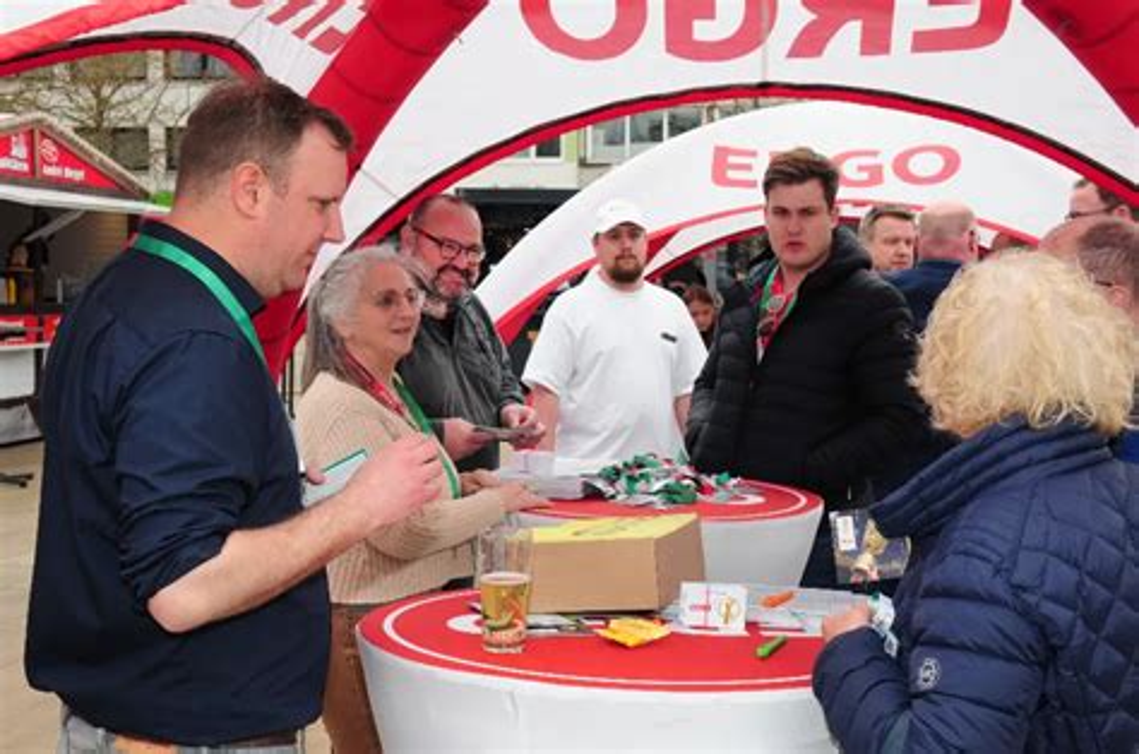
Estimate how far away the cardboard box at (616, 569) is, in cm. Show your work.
Edges: (529, 569), (705, 560)
Real size ≈ 31.8 cm
Size in pixels = √((705 - 529)² + (569 - 560)²) = 176 px
Focal length ≈ 1380 px
Distance = focal length × real size / size in pixels = 1380 × 31.8 / 176 = 249.3 cm
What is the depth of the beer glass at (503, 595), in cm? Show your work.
Edges: (503, 524), (503, 652)
Real size ≈ 21.3 cm
Size in pixels = 652 - 524 = 128 px
Distance = focal length × real size / size in pixels = 1380 × 21.3 / 128 = 229.6 cm
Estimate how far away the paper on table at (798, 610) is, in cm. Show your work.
Edges: (747, 590), (865, 596)
Real size ≈ 22.8 cm
Size in pixels = √((865 - 747)² + (596 - 590)²) = 118 px
Distance = focal length × real size / size in pixels = 1380 × 22.8 / 118 = 266.6 cm
